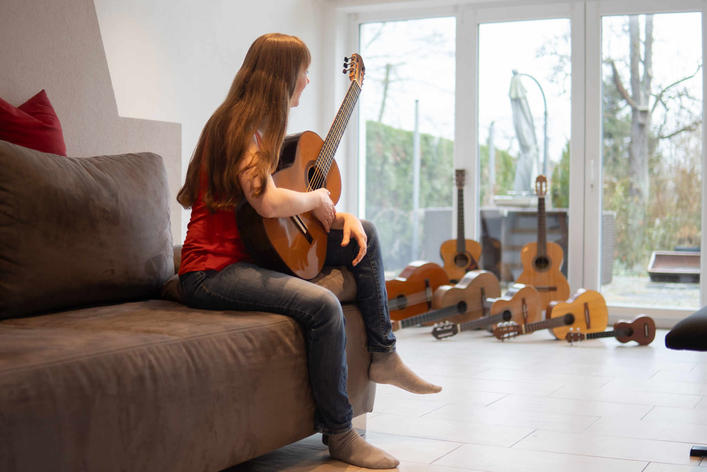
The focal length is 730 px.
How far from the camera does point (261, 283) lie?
5.99 ft

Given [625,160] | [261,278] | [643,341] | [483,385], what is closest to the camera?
[261,278]

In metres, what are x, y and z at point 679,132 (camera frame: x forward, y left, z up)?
(4.44, -2.00, 0.63)

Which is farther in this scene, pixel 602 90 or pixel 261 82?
pixel 602 90

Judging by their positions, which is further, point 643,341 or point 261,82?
point 643,341

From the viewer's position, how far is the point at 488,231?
4.83 m

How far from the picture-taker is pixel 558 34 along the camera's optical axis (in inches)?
184

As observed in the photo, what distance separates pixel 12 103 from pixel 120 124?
1.51ft

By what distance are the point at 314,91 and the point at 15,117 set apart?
9.43ft

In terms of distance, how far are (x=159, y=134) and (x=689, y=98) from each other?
10.4 feet

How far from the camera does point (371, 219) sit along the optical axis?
523 cm

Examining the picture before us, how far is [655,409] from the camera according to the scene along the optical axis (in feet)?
8.05

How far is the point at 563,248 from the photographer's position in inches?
182

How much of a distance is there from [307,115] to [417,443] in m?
3.17

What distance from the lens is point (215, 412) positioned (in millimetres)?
1574

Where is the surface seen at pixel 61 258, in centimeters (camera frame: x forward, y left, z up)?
(181, 72, -6)

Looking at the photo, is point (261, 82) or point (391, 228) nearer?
point (261, 82)

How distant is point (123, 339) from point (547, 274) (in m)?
3.28

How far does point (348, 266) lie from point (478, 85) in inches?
121

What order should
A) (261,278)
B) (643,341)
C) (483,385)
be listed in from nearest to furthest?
(261,278), (483,385), (643,341)

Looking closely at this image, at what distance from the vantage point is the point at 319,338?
180 cm

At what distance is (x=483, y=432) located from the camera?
219 cm

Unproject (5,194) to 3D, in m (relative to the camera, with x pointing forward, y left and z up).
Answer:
(1.73, 0.82, 0.10)
